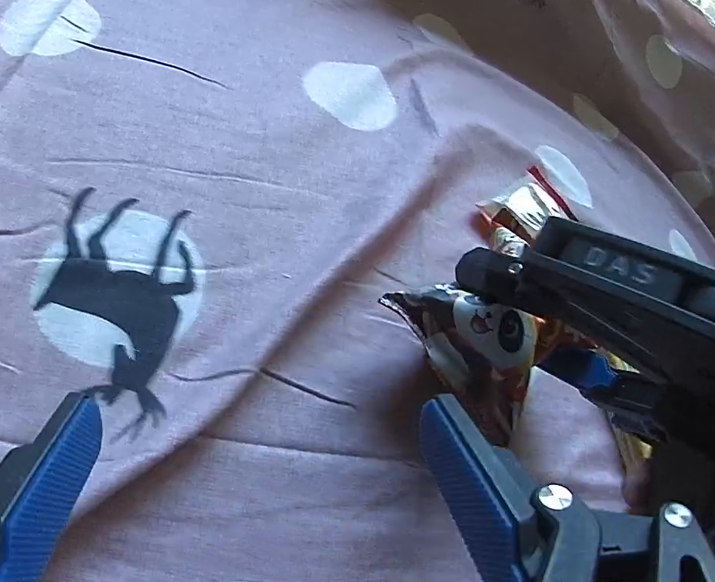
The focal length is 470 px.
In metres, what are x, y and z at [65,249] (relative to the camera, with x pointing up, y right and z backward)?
(0.016, -0.114, -0.159)

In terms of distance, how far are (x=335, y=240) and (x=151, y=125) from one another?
0.108 m

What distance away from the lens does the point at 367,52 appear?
1.050 ft

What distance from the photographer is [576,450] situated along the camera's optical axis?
0.750 feet

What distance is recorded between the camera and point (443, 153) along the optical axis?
0.278 m

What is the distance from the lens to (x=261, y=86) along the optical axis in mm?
253

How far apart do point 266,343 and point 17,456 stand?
0.113 meters

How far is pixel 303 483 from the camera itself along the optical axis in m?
0.163

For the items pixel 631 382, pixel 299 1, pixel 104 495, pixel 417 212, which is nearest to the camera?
pixel 104 495

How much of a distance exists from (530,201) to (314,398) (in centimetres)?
20.2

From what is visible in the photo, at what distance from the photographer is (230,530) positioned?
0.467 feet

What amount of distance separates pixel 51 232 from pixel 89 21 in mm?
158

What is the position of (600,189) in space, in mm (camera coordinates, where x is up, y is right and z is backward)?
(88, 226, -384)

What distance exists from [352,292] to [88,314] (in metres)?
0.114

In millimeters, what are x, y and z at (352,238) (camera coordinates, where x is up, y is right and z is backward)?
(23, -2, -210)

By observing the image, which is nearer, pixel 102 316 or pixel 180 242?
pixel 102 316

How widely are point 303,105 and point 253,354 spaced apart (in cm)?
15.7

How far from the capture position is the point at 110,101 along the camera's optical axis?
0.657 feet

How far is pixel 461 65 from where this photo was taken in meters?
0.378

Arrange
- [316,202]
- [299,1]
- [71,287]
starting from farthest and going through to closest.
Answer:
[299,1], [316,202], [71,287]

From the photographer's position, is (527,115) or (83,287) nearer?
(83,287)

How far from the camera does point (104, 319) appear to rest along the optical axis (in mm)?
156

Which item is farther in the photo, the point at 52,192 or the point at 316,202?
the point at 316,202
